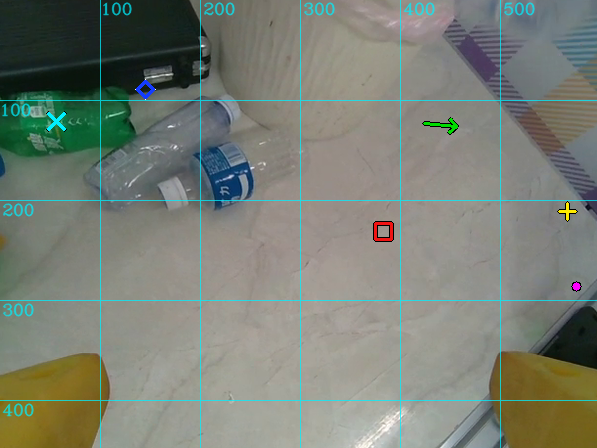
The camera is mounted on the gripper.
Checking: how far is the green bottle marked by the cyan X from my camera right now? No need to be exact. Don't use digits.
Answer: three hundred sixty millimetres
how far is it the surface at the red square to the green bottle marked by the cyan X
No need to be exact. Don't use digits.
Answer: three hundred seventy millimetres
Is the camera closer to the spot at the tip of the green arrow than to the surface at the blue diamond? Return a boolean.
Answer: false
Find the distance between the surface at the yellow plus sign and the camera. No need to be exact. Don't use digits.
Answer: five hundred eighty millimetres
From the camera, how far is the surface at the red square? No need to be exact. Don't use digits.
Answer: four hundred seventy-seven millimetres
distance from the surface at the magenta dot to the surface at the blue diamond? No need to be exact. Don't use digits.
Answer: six hundred nineteen millimetres
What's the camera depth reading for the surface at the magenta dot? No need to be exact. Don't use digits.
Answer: five hundred twenty-nine millimetres
